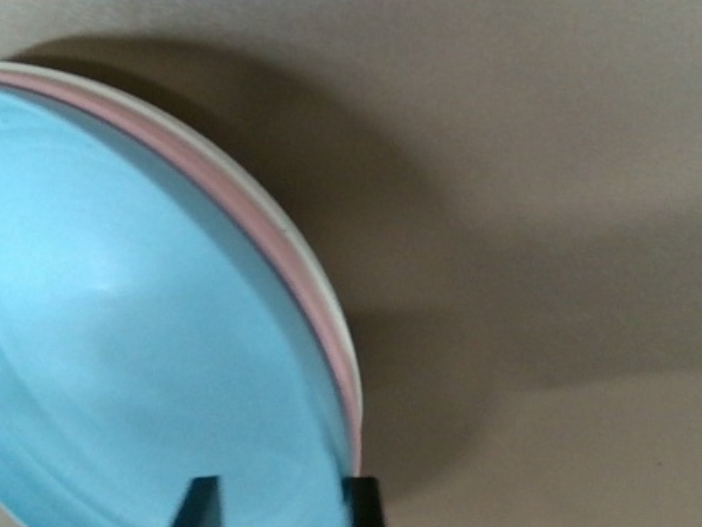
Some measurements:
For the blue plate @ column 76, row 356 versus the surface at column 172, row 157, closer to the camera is the surface at column 172, row 157.
